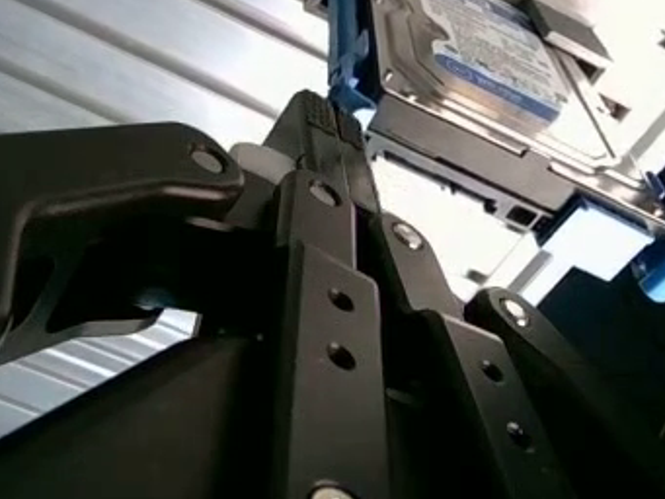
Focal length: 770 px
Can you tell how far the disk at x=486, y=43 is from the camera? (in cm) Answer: Roughly 28 cm from the viewpoint.
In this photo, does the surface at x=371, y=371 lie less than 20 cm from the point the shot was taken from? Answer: Yep.
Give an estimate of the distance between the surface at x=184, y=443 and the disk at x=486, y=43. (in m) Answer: roughly 0.23 m
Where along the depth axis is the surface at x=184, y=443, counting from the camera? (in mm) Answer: Approximately 75 mm.
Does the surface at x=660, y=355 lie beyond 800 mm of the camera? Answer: Yep.
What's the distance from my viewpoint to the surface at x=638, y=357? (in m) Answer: The surface at x=638, y=357 sits about 1.61 m away.
